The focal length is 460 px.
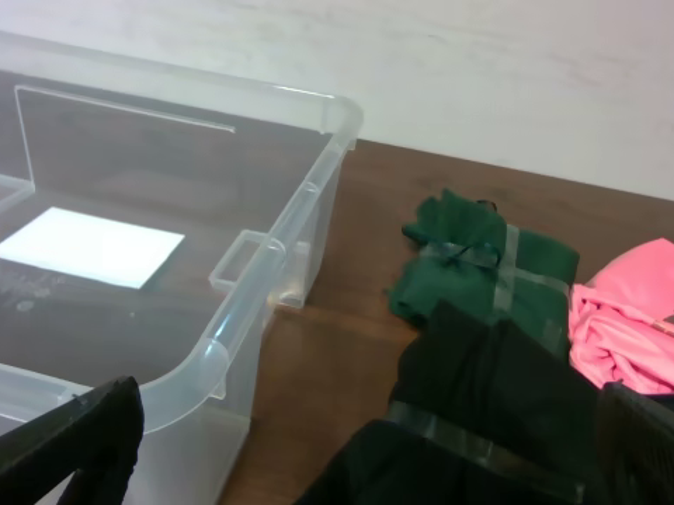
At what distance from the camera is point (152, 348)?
0.979 feet

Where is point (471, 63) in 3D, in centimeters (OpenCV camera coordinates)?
(16.4, -23.0, 54.3)

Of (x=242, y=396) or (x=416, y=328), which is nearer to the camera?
(x=242, y=396)

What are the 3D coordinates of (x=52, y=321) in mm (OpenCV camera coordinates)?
(-185, 45, 309)

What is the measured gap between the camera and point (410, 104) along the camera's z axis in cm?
58.9

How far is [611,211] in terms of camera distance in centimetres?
52.7

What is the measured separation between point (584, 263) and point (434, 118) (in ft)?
0.886

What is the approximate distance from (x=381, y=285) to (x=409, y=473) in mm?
192

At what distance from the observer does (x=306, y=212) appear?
21.6 cm

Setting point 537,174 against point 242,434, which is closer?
point 242,434

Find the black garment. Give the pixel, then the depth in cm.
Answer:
(486,407), 23.1 cm

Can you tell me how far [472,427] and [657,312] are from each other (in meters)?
0.199

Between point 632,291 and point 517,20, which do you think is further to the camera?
point 517,20

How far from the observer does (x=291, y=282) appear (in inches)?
13.31

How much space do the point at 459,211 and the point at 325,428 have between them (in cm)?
21.2

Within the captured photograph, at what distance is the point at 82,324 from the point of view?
310mm

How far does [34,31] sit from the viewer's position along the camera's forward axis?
64.0cm

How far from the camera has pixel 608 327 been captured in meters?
0.300
